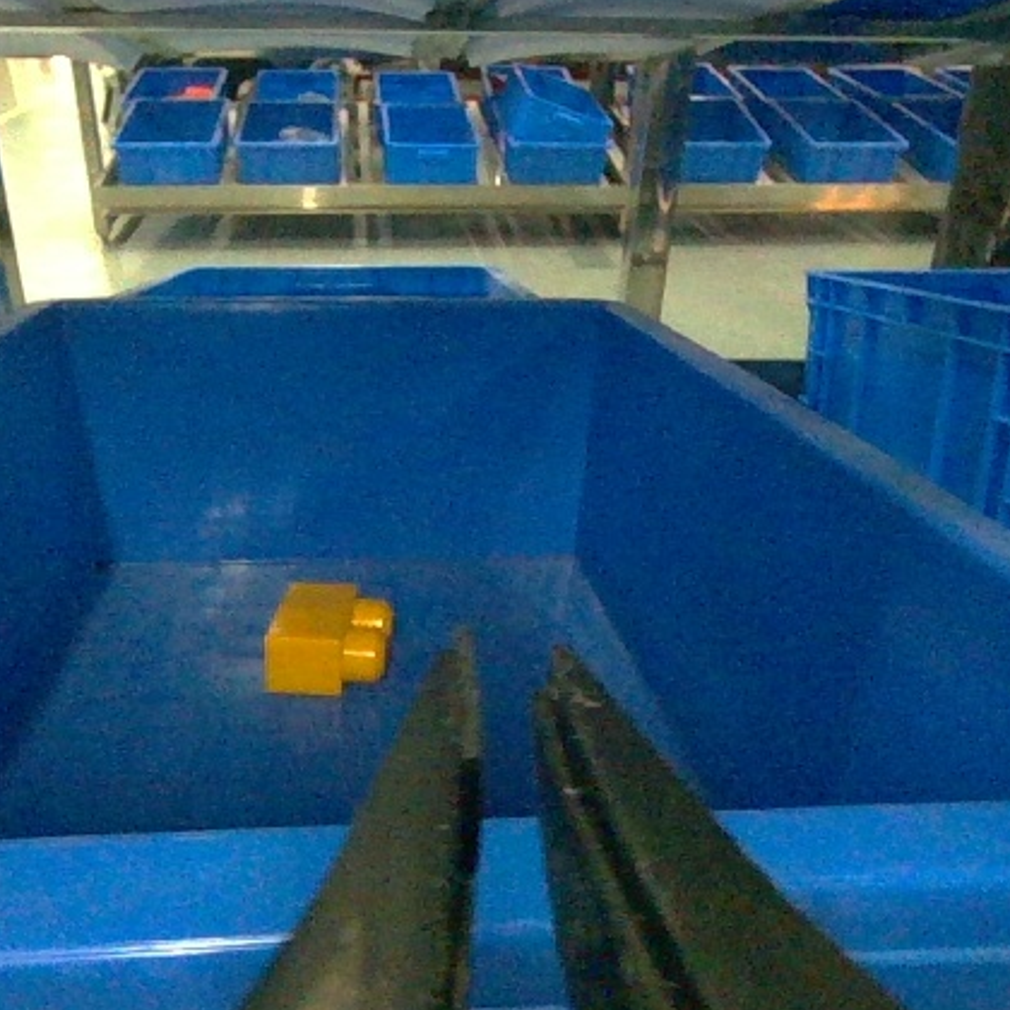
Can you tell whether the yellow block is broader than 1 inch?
yes

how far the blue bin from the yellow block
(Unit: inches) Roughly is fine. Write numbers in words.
fourteen inches

